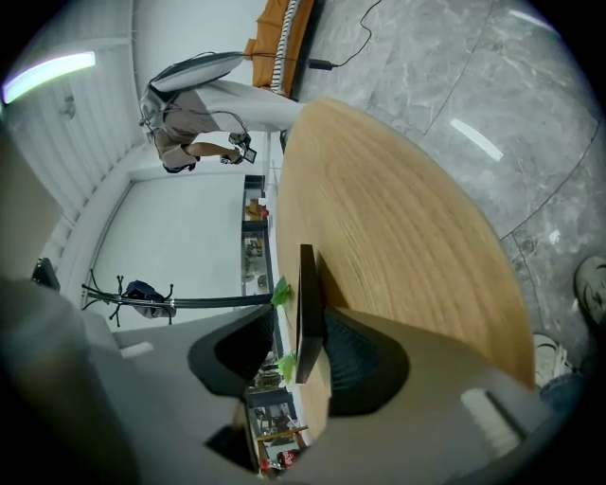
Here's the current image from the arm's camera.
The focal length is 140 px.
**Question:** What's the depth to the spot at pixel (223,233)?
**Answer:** 142 cm

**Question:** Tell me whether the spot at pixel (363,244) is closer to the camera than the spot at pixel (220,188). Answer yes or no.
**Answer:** yes

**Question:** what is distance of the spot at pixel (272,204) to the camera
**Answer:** 149 cm

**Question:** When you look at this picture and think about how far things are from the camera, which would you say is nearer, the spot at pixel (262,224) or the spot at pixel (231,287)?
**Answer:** the spot at pixel (231,287)

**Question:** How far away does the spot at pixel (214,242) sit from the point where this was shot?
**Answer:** 135 cm

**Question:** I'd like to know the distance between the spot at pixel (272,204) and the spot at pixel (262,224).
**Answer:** 29 cm

